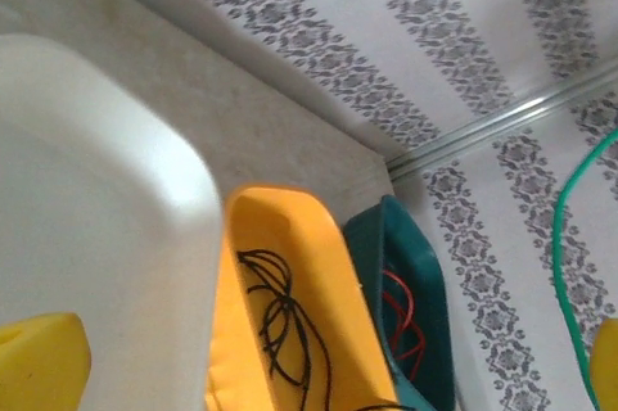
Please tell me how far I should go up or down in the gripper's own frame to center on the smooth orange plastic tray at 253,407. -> For the arm to point straight at the smooth orange plastic tray at 253,407, its up/down shift in the gripper frame is 0.195 m down.
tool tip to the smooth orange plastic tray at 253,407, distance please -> The fingertips are 0.243 m from the smooth orange plastic tray at 253,407.
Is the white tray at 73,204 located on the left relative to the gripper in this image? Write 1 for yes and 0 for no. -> 1
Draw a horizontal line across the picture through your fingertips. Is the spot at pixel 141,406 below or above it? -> In the picture, the spot at pixel 141,406 is below the fingertips.
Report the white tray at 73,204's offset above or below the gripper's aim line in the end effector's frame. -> In the tool frame, the vertical correction needed to align with the white tray at 73,204 is 0.088 m down.
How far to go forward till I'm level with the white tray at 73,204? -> About 0.193 m, forward only.
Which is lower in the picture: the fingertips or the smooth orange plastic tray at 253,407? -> In the picture, the smooth orange plastic tray at 253,407 appears lower than the fingertips.
